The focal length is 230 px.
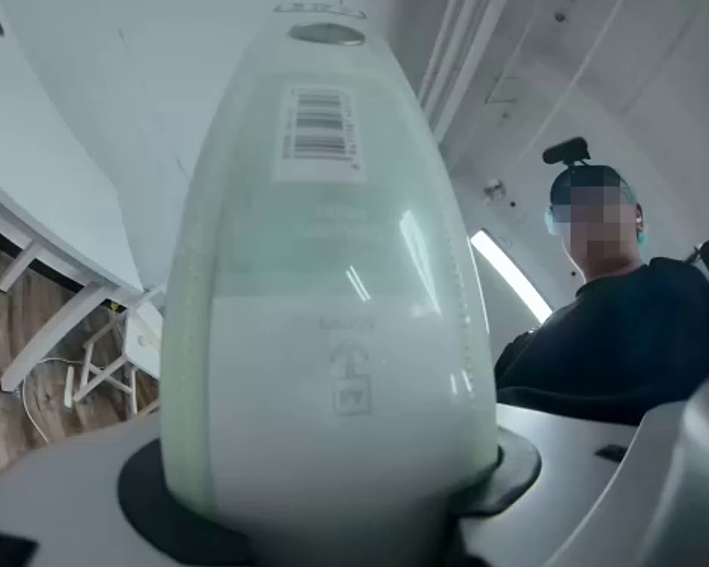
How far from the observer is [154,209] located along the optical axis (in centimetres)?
102.7

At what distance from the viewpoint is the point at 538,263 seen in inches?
78.36

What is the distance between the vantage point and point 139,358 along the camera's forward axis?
2.373ft

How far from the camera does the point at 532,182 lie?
1.928 metres

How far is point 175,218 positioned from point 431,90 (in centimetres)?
195.6

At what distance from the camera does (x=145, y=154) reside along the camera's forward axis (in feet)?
2.526

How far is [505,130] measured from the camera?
187.6 cm

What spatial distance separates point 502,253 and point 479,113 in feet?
3.940

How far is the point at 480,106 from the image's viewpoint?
4.774 feet

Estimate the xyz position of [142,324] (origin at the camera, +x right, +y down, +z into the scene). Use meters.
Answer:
(-1.044, 0.208, 0.850)

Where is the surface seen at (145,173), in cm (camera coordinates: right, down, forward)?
(-108.4, -57.9, 83.8)

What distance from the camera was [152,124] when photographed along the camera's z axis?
695mm

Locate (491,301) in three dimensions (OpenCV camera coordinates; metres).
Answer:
(1.569, 0.209, 2.414)

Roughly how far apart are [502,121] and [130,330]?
3.358 meters

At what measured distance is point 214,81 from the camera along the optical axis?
0.754 meters
